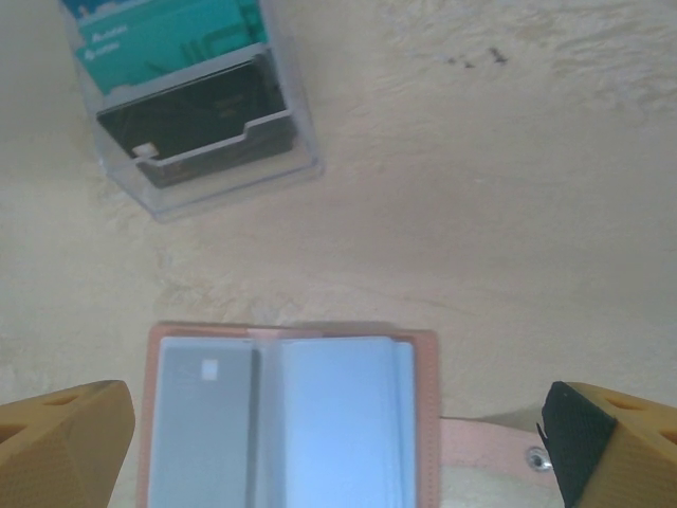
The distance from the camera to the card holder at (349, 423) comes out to 0.206 meters.
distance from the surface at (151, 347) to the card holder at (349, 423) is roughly 0.122 meters
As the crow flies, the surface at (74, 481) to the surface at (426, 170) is 0.199 meters.
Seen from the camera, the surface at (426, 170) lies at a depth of 0.227 meters.
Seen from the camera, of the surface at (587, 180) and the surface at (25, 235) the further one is the surface at (25, 235).
